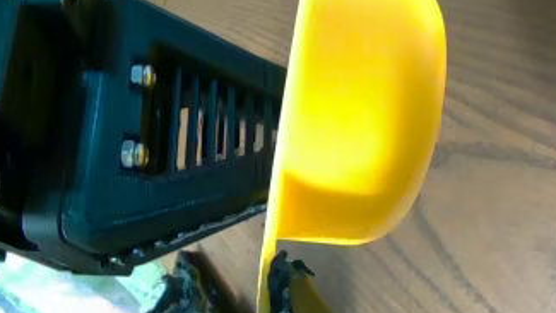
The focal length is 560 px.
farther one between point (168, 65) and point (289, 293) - Point (168, 65)
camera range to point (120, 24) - 14 cm
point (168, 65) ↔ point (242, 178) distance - 4 cm
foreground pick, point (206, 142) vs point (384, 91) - Point (384, 91)
